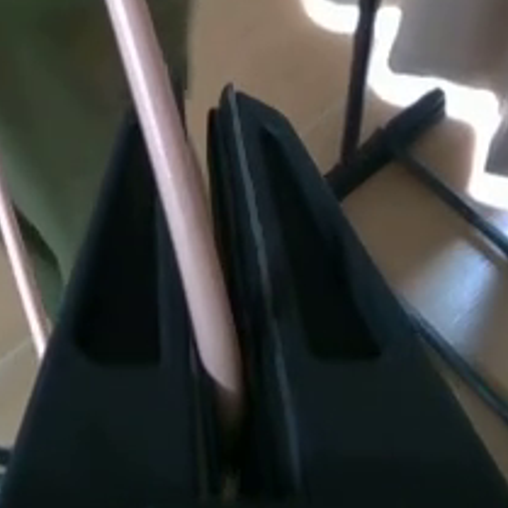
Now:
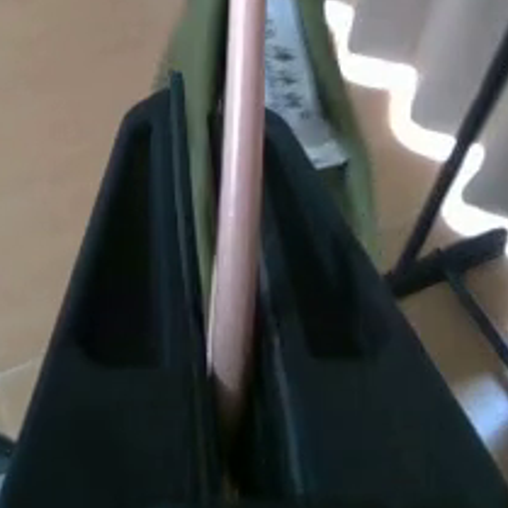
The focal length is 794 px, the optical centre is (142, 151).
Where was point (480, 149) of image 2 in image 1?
[391, 14]
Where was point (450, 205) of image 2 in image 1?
[377, 77]
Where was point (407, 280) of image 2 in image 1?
[355, 171]
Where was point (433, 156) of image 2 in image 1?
[346, 31]
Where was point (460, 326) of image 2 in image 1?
[421, 200]
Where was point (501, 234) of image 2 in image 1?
[438, 96]
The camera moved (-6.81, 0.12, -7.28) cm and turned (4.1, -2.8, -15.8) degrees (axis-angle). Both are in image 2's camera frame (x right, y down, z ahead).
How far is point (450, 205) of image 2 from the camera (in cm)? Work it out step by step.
Same point in image 1: (377, 77)
Lens distortion: small
With the camera's turn undone = (377, 77) rotated by (-4.1, 2.8, 15.8) degrees = (423, 206)
Shift in x = 423 - 450 = -27 px
Pixels from centre = 423 - 142 = 281 px
Depth = (focal length · move right - pixels from centre · move ahead) / shift = (794 · (-6.81) - 281 · (-7.28)) / (-27) = (-5407.14 - (-2045.68)) / (-27) = -3361.46 / (-27) = 124.5 cm
